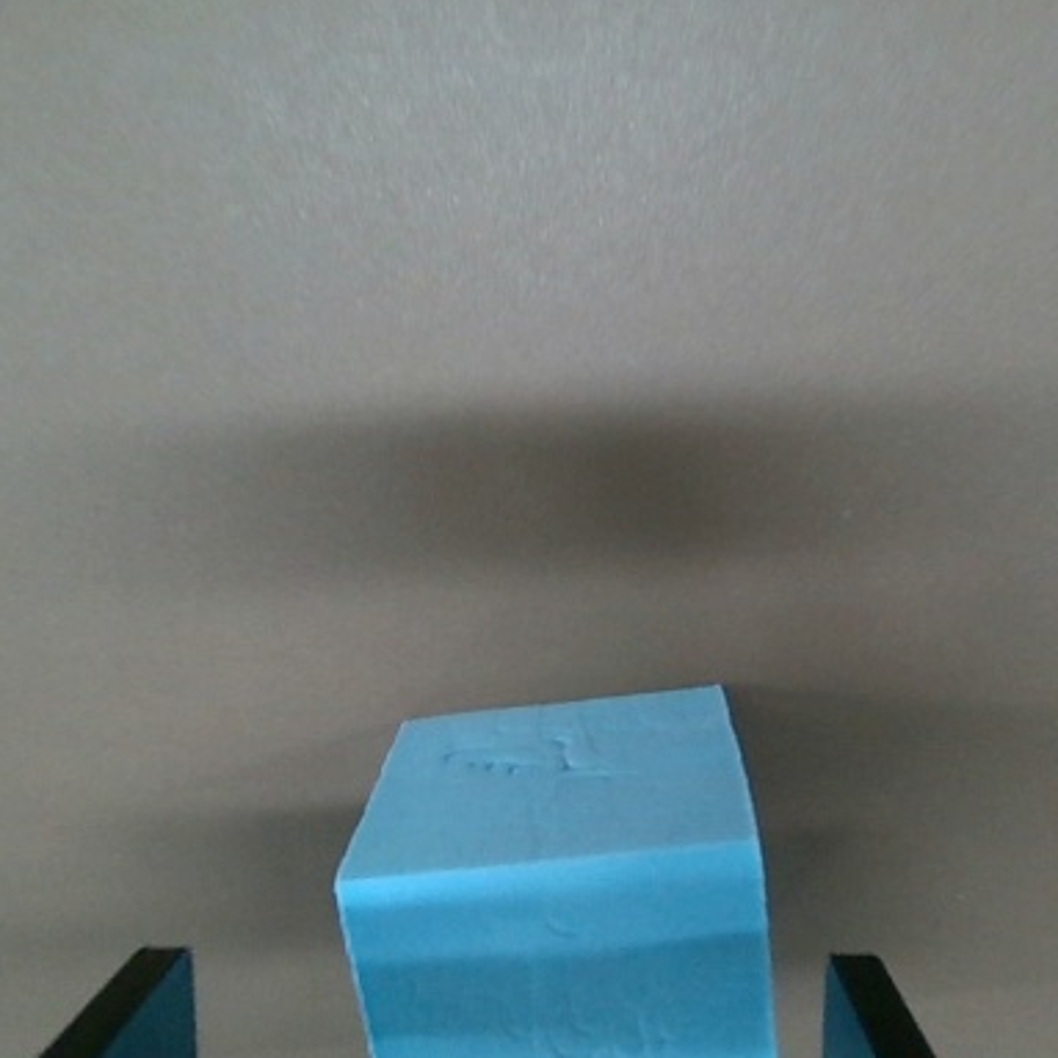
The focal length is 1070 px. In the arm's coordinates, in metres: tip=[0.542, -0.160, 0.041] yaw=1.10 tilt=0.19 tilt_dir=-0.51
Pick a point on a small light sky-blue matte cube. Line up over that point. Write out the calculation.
Small light sky-blue matte cube: pixel (564, 946)
Going straight down, the gripper lands at: (513, 974)
Error right in the image ≈ 0.009 m
Error up in the image ≈ 0.020 m
Image right, in the arm's axes = (cos(yaw), sin(yaw)) = (cos(1.10), sin(1.10)) = (0.454, 0.891)
Image up, in the arm's axes = (-sin(yaw), cos(yaw)) = (-0.891, 0.454)
Move = error right × image right + error up × image up = 0.009 × (0.454, 0.891) + 0.020 × (-0.891, 0.454) = (-0.014, 0.017) m
Target = tip + move = (0.542, -0.160) + (-0.014, 0.017) = (0.528, -0.143) m
Length of the move = √((-0.014)² + 0.017²) = 0.022 m
Lined up before the move (within 0.02 m)? 0.022 ≥ 0.02, so no
